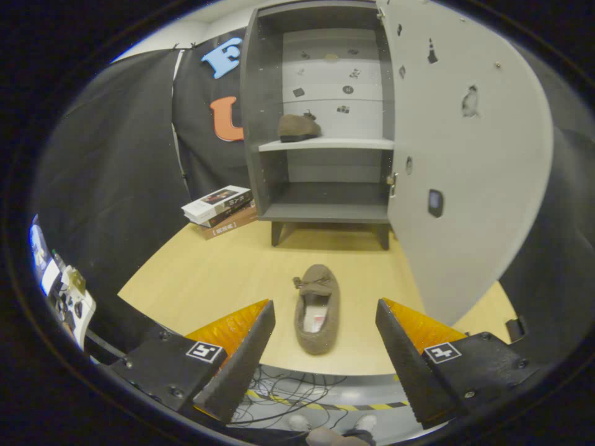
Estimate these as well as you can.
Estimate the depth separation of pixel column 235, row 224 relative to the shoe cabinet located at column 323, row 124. Depth difference is 183 mm.
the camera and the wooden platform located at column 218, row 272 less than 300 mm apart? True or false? false
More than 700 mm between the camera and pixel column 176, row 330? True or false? false
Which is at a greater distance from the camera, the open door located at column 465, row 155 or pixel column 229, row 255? Pixel column 229, row 255, by depth.
